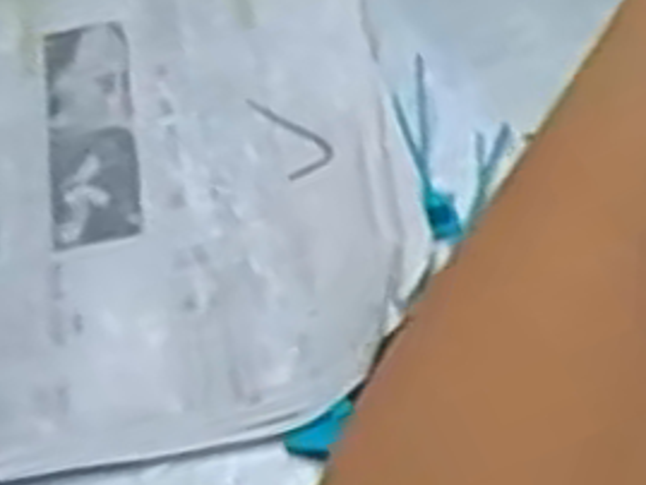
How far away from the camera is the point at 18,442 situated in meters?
0.612

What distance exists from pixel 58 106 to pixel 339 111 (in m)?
0.122

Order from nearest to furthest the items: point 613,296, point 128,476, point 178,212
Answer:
point 613,296, point 128,476, point 178,212

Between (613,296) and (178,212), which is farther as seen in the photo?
(178,212)

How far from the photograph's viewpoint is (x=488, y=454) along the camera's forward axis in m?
0.263

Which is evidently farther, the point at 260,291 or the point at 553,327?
the point at 260,291

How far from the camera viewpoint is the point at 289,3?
2.412 ft

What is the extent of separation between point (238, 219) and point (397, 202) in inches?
2.53

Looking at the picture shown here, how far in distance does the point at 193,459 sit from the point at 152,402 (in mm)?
29

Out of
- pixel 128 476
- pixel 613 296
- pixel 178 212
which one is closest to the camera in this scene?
pixel 613 296

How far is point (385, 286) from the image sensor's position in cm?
61.5

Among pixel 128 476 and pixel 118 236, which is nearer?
pixel 128 476

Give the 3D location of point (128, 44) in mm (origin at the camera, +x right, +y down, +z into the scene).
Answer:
(-85, -88, 734)

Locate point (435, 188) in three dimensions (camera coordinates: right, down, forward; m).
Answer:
(0.045, -0.022, 0.653)

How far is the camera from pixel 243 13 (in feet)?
2.420

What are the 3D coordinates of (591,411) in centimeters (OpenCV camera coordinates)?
(4.3, 2.7, 25.8)

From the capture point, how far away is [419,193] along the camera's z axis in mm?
657

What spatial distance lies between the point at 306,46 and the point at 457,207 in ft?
0.390

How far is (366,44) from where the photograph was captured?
0.713 metres

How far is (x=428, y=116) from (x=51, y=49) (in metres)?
0.175

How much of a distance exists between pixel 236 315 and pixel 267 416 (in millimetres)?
47

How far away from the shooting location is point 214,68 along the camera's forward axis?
2.345ft

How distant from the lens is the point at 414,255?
2.077ft
